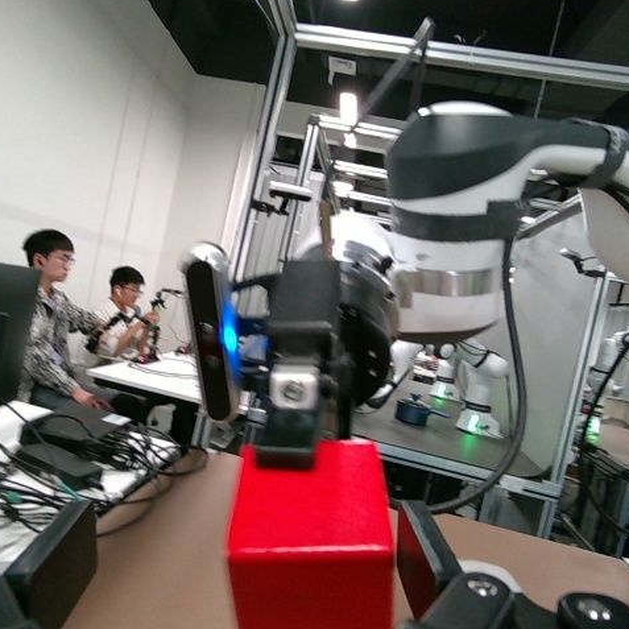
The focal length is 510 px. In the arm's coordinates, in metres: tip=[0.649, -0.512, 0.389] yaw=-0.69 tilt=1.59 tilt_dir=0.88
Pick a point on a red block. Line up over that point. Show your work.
Red block: at (310, 542)
Spot straight below the gripper: (240, 553)
Gap right in the picture: about 0.022 m
Gap up in the picture: about 0.001 m
Picture right, in the arm's axes = (cos(yaw), sin(yaw)) = (cos(-0.69), sin(-0.69)) = (0.771, -0.637)
Picture up, in the arm's axes = (-sin(yaw), cos(yaw)) = (0.637, 0.771)
Move = gap right * picture right + gap up * picture up = 0.022 * (0.771, -0.637) + 0.001 * (0.637, 0.771) = (0.018, -0.013) m
Goal = tip + move = (0.649, -0.512) + (0.018, -0.013) = (0.667, -0.525) m
Distance to move = sqrt(0.018^2 + (-0.013)^2) = 0.022 m
Lined up to begin with (within 0.02 m)? 0.022 >= 0.02, so no
